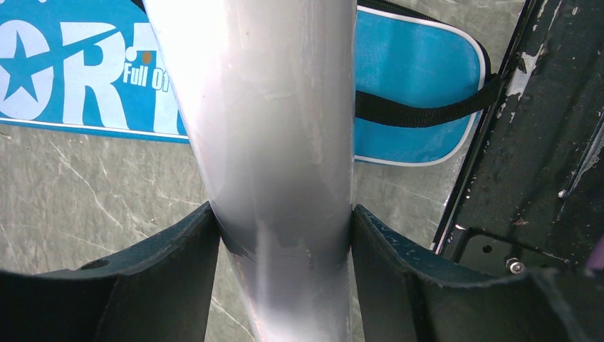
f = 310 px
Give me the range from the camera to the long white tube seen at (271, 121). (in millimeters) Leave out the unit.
86
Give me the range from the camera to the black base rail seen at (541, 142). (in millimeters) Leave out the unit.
220
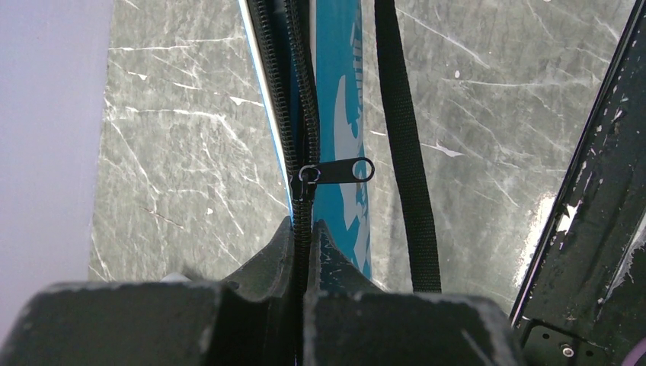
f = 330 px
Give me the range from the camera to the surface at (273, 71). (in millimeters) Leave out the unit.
109
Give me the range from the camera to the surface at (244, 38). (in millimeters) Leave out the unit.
464
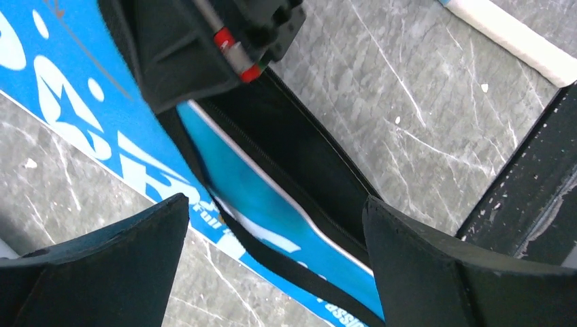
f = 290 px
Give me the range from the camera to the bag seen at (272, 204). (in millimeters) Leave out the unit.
310
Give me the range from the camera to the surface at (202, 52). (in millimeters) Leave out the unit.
121
